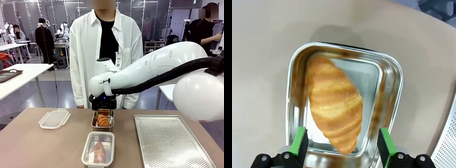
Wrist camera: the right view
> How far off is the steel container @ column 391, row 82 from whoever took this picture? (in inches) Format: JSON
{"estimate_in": 7.0}
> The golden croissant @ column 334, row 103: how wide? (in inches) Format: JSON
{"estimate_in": 2.7}
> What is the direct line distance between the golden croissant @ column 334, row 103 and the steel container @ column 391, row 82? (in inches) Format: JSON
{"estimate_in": 3.0}
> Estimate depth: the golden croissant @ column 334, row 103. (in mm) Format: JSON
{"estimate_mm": 170}
